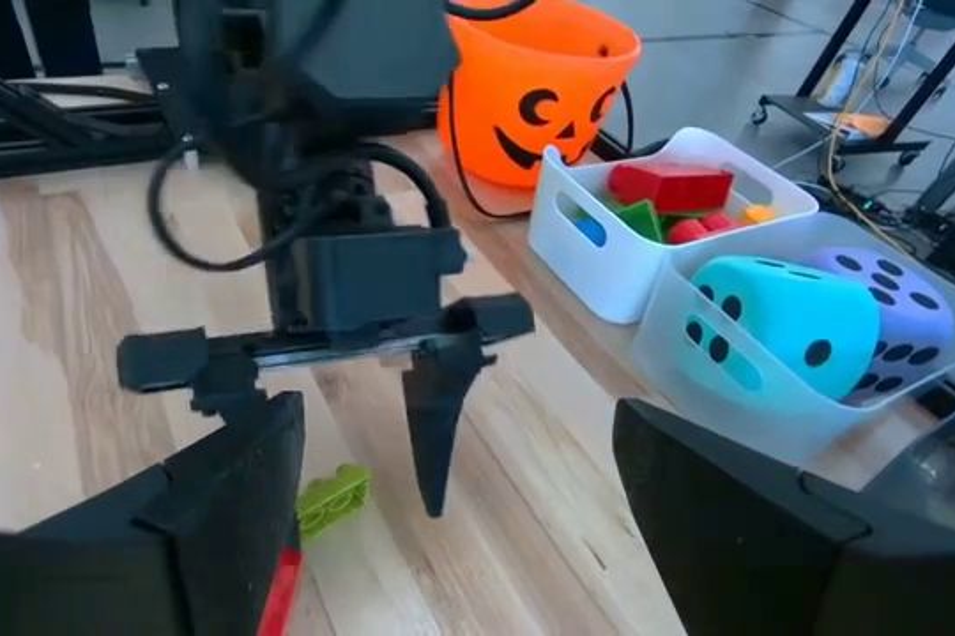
Tell me: right or left, which way does the teal die have to move to be centred across the width of the photo?
=> left
For moving the white bin at pixel (x=786, y=421) to the teal die, state the direction in the image: up or down.
=> up
Hey, is the white bin at pixel (x=786, y=421) off to the left of your fingertips? Reply YES or NO.
=> NO
